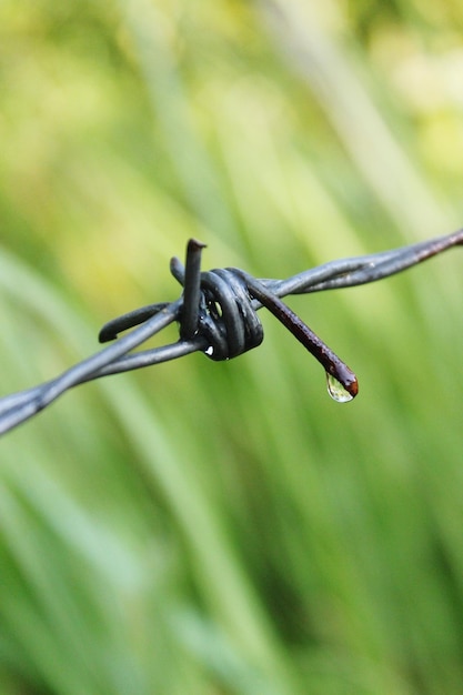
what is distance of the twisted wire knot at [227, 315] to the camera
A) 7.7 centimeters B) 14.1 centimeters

B

